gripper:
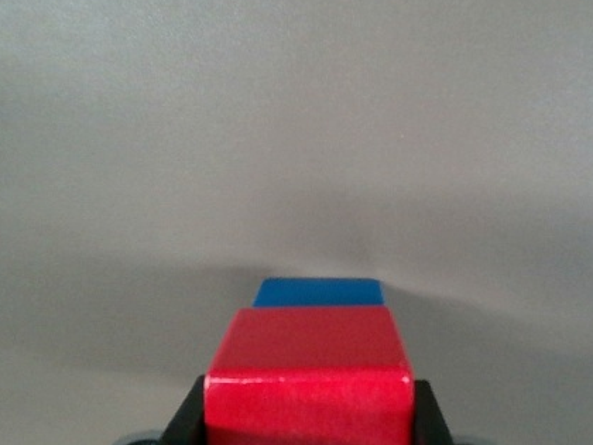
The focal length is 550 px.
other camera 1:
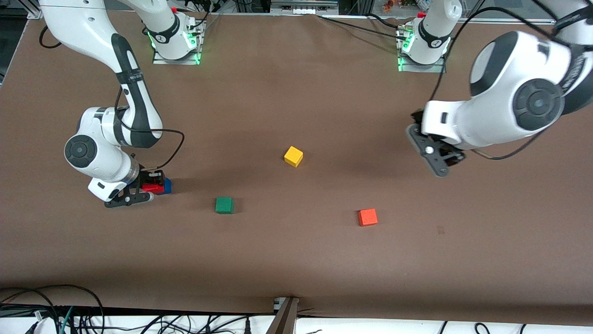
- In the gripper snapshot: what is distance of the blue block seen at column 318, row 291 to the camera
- Roughly 21.5 cm
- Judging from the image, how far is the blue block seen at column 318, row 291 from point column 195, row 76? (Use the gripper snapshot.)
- Roughly 9.6 cm
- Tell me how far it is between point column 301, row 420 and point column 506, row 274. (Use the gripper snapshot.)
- Roughly 12.7 cm
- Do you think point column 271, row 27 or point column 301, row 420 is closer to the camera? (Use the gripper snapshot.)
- Point column 301, row 420
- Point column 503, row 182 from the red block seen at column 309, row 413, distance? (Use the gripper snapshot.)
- Roughly 13.0 cm
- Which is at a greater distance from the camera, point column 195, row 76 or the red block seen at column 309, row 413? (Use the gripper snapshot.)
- Point column 195, row 76
